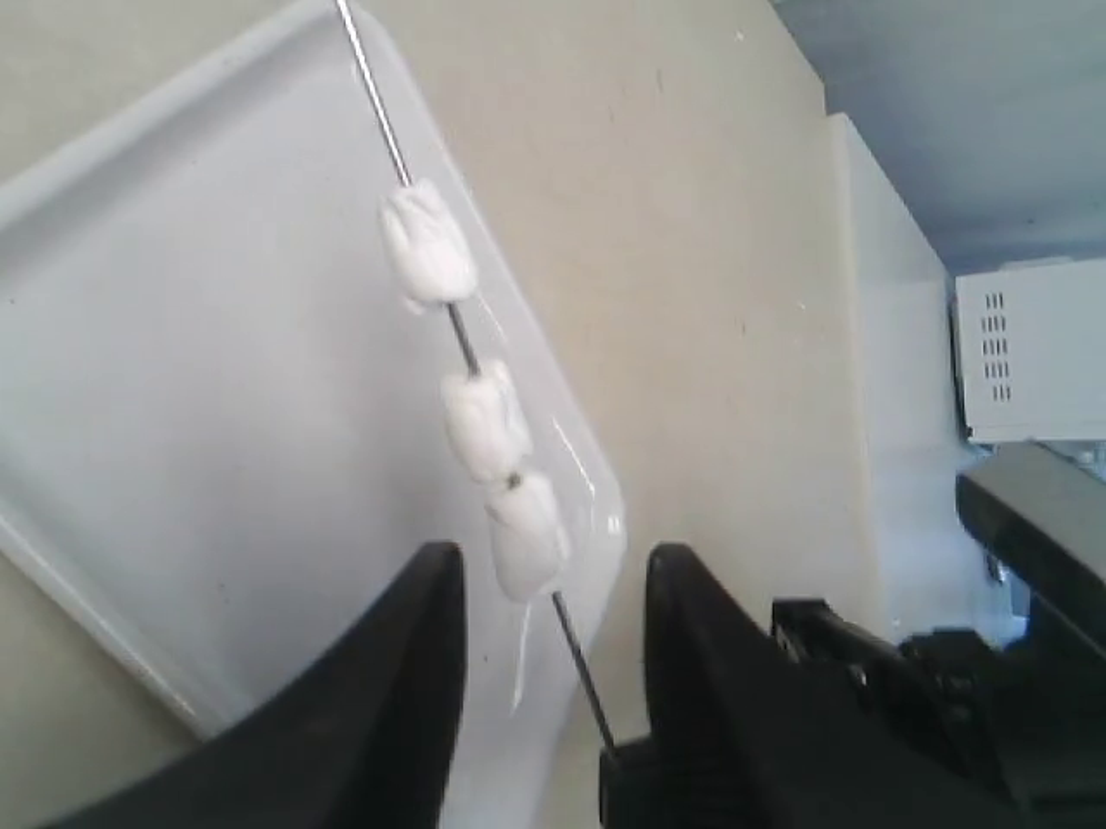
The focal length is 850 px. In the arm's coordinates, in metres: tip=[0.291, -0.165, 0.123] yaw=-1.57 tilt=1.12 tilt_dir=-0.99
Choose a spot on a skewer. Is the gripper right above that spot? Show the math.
Skewer: at (372, 87)
Spot straight below the gripper: (42, 570)
Error right in the image ≈ 0.089 m
Error up in the image ≈ 0.150 m
Image right, in the arm's axes = (cos(yaw), sin(yaw)) = (cos(-1.57), sin(-1.57)) = (0.001, -1.000)
Image up, in the arm's axes = (-sin(yaw), cos(yaw)) = (1.000, 0.001)
Move = error right · image right + error up · image up = 0.089 · (0.001, -1.000) + 0.150 · (1.000, 0.001) = (0.150, -0.089) m
Goal = tip + move = (0.291, -0.165) + (0.150, -0.089) = (0.441, -0.254) m
Length of the move = √(0.150² + (-0.089)²) = 0.174 m
Lined up (within 0.02 m)? 0.174 ≥ 0.02, so no
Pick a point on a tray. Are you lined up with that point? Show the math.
Tray: at (192, 348)
Spot straight below the gripper: (42, 570)
Error right in the image ≈ 0.032 m
Error up in the image ≈ 0.054 m
Image right, in the arm's axes = (cos(yaw), sin(yaw)) = (cos(-1.57), sin(-1.57)) = (0.001, -1.000)
Image up, in the arm's axes = (-sin(yaw), cos(yaw)) = (1.000, 0.001)
Move = error right · image right + error up · image up = 0.032 · (0.001, -1.000) + 0.054 · (1.000, 0.001) = (0.054, -0.032) m
Goal = tip + move = (0.291, -0.165) + (0.054, -0.032) = (0.345, -0.197) m
Length of the move = √(0.054² + (-0.032)²) = 0.063 m
Lined up (within 0.02 m)? 0.063 ≥ 0.02, so no
